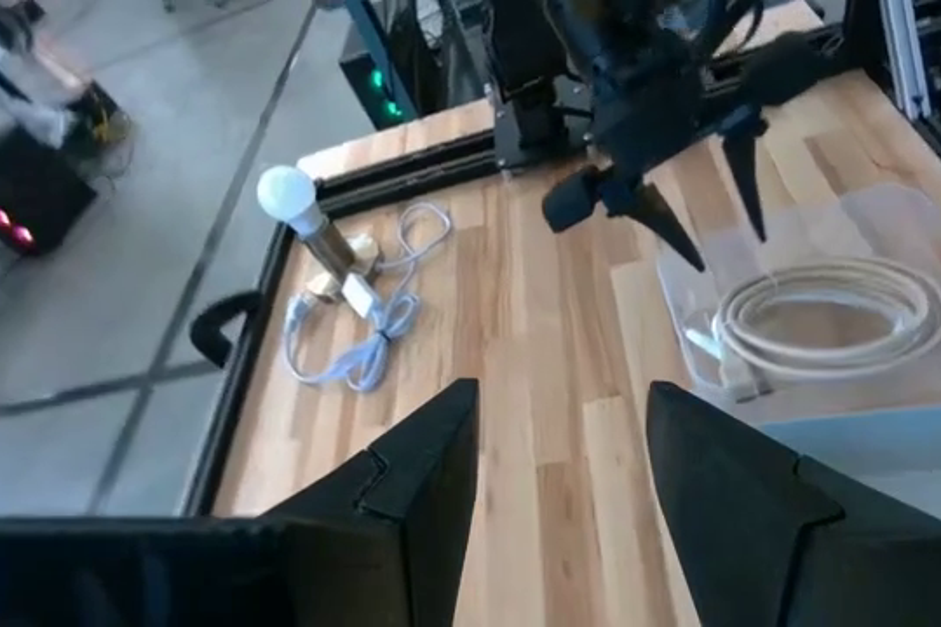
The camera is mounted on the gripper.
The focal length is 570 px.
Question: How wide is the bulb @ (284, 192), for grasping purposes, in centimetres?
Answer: 7.3 centimetres.

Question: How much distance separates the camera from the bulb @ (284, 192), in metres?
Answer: 0.590 metres.

